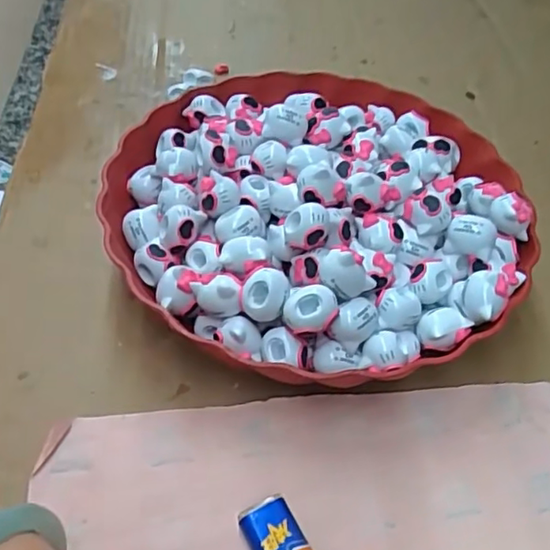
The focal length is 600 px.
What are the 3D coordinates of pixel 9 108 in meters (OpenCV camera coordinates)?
(-0.201, -0.126, 0.467)

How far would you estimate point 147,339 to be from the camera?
0.332 meters

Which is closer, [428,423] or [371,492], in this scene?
[371,492]

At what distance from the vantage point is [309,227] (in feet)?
0.965

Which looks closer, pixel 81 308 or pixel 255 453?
pixel 255 453

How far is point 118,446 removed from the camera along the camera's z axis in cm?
29.1

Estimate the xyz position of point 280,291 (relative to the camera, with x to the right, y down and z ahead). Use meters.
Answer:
(0.002, 0.008, 0.285)

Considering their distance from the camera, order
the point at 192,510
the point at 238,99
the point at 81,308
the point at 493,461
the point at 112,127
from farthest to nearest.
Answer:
the point at 112,127 > the point at 238,99 > the point at 81,308 > the point at 493,461 > the point at 192,510

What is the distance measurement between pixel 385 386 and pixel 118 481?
141 mm

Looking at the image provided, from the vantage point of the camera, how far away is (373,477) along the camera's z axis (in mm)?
285

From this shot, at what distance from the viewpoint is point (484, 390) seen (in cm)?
32.2

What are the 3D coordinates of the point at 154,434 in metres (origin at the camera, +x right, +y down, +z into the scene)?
(-0.059, 0.078, 0.296)

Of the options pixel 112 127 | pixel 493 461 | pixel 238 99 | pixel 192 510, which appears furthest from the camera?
pixel 112 127

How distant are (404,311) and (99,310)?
17.1cm

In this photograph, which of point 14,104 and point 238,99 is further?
point 14,104

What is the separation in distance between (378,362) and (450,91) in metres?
0.322

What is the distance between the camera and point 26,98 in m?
0.480

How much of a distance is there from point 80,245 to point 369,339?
0.628 feet

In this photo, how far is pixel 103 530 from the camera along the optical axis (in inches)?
10.42

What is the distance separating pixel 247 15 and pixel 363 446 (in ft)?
1.495

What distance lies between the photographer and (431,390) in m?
0.318

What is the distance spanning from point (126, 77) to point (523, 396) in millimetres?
385

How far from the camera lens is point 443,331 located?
0.300 meters
